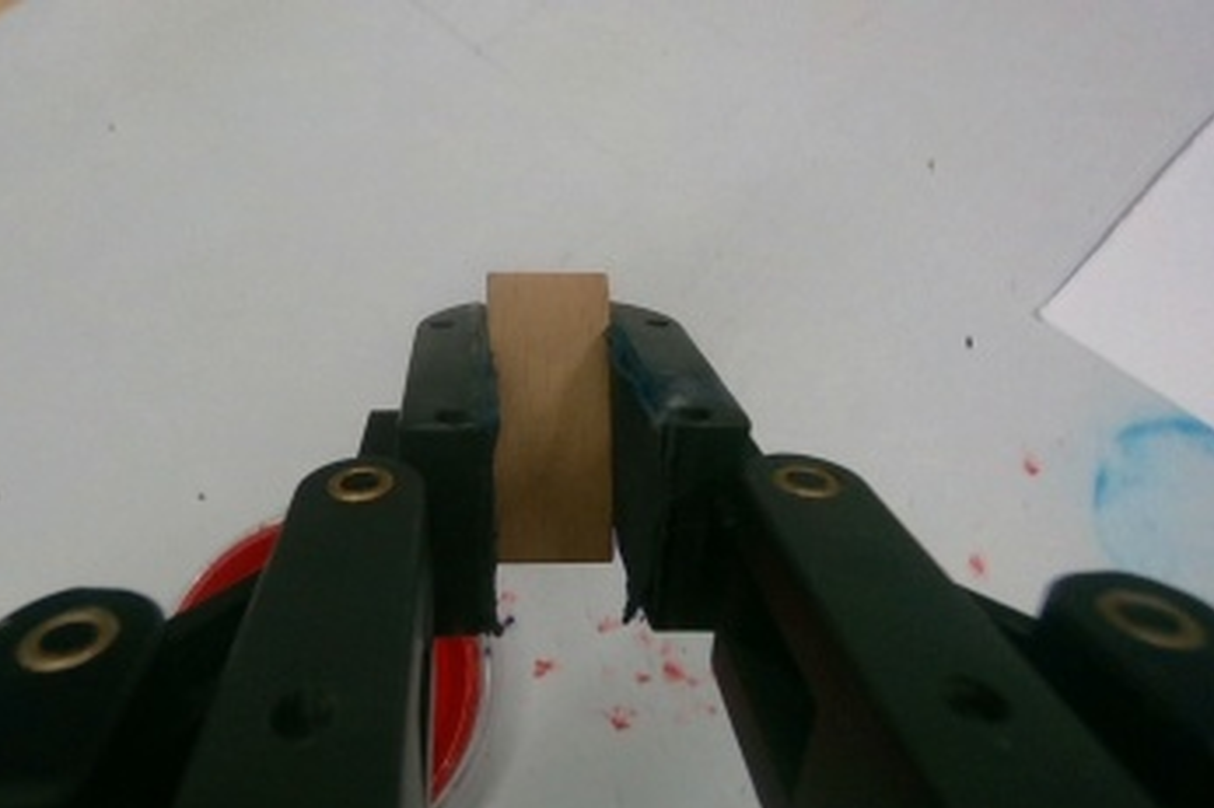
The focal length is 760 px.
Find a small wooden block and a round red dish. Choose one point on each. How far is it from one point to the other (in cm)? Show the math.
Small wooden block: pixel (547, 306), depth ≈ 10.1 cm
Round red dish: pixel (460, 659), depth ≈ 16.8 cm
Gap in the image plane ≈ 7.0 cm
Depth gap = 16.8 - 10.1 = 6.7 cm
Distance = √(gap in the image plane² + depth gap²) = √(7.0² + 6.7²) = 9.7 cm
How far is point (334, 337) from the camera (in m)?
0.219
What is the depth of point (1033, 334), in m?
0.197
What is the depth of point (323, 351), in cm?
21.8
